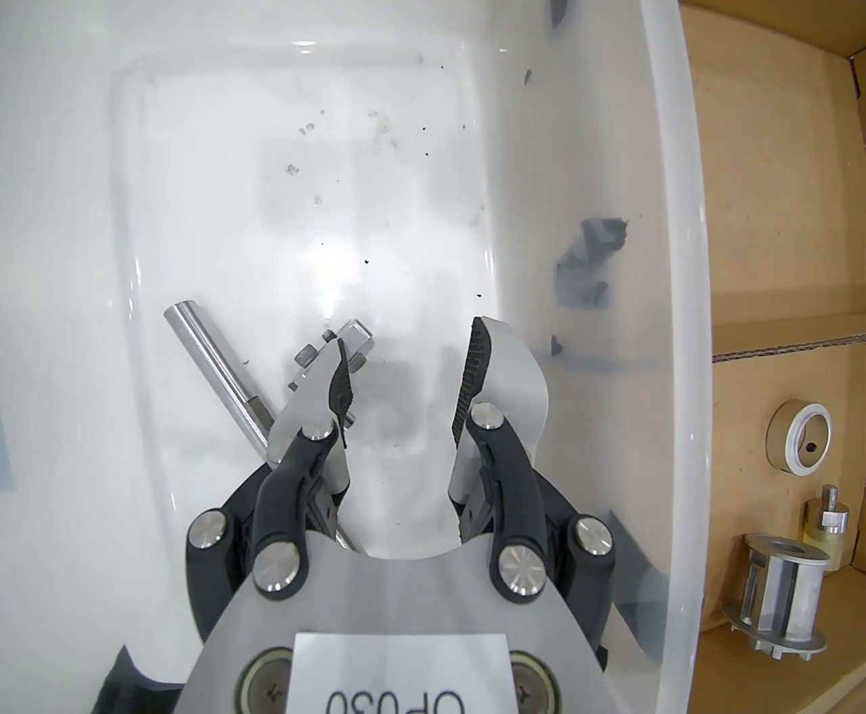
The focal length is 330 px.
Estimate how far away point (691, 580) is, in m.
0.08
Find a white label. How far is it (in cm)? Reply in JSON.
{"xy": [338, 673], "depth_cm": 4.7}
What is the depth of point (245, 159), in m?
0.15
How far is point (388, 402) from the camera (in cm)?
16.1
